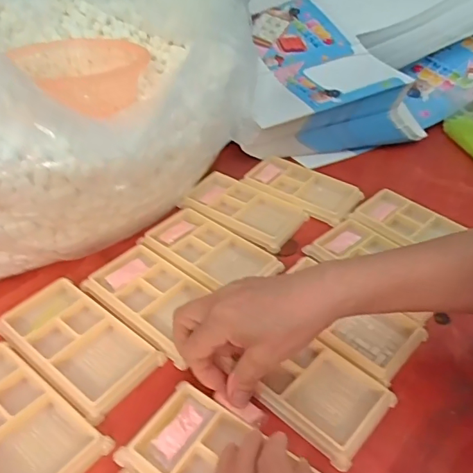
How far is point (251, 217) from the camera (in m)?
0.539
